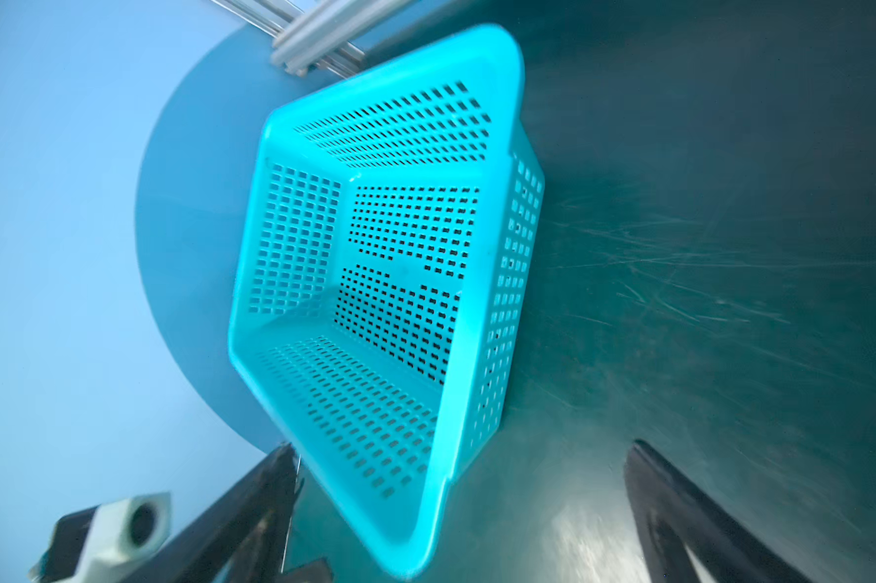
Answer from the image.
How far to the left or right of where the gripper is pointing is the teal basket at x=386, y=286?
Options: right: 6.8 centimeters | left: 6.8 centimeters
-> left: 6.8 centimeters
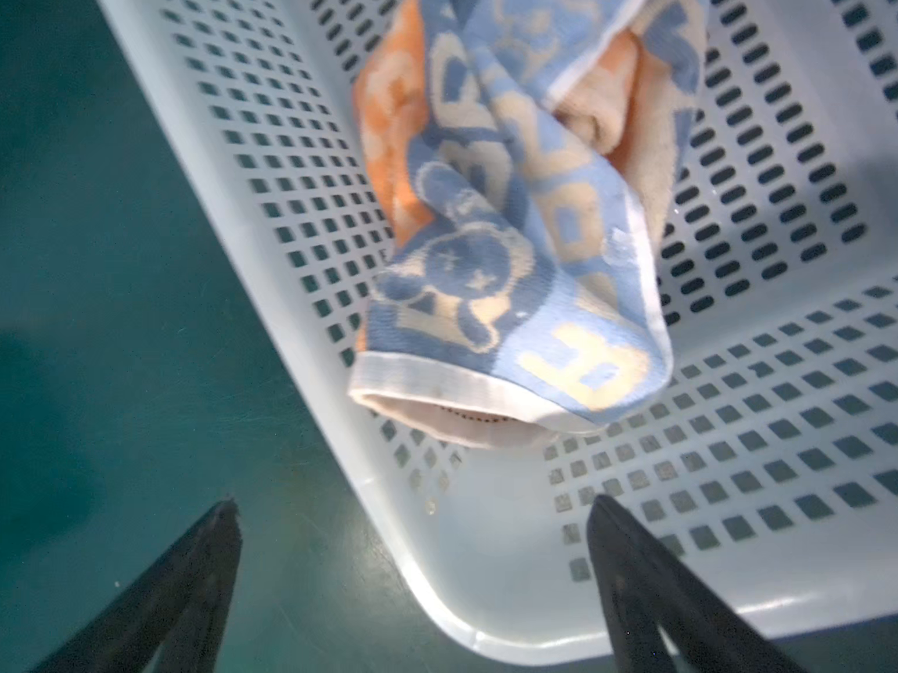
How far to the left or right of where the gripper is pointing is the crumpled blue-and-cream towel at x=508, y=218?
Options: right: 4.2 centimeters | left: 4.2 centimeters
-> right: 4.2 centimeters
